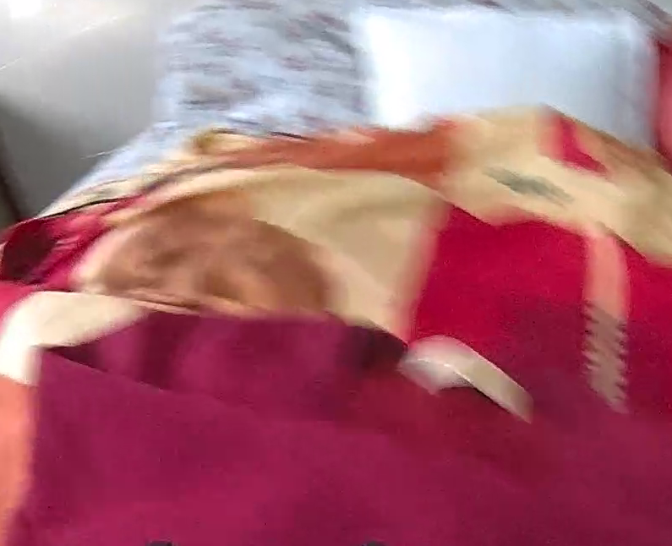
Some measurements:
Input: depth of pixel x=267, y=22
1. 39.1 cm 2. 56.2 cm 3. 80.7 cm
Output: 3
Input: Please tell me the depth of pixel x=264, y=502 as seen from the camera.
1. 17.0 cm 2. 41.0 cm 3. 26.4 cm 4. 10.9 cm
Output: 1
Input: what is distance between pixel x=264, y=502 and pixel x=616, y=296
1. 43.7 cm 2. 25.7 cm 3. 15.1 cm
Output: 2
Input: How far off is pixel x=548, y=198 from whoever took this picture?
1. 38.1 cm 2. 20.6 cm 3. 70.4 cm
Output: 1
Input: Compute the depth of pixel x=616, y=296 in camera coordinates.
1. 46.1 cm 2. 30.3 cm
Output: 2
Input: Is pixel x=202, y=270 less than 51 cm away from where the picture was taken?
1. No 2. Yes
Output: 2
